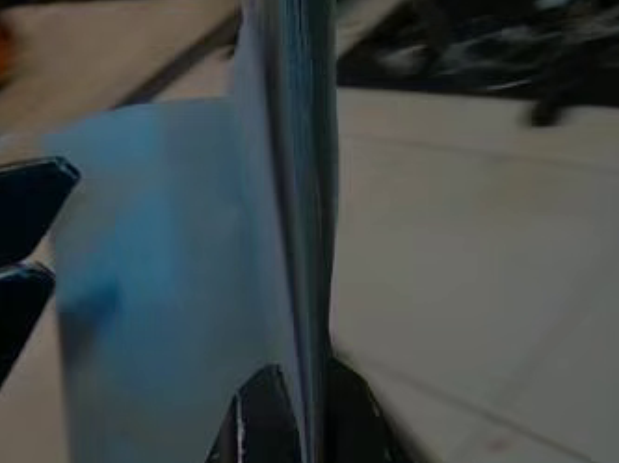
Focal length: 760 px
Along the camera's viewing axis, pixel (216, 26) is 0.682 m out.
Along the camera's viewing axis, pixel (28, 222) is 0.211 m out.
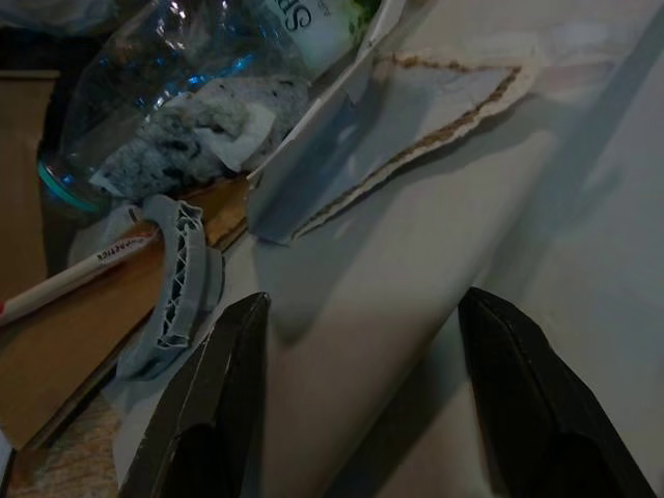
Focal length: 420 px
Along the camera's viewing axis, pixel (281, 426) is 0.092 m out.
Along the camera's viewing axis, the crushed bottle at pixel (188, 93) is 0.145 m out.
